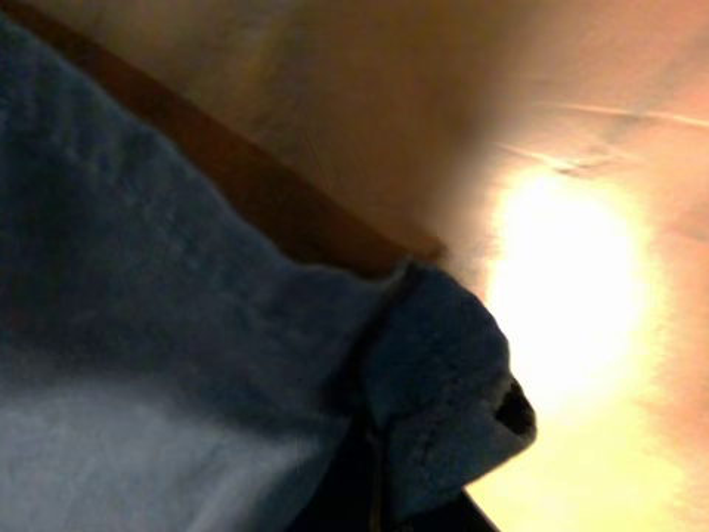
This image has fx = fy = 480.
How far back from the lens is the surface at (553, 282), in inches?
3.3 inches.
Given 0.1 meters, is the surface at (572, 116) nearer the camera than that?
Yes.
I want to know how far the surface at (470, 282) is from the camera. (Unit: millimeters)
85 millimeters.
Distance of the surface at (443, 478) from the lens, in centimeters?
6.3 centimeters.
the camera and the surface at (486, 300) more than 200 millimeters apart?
No.
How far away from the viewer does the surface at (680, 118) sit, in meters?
0.069 meters.
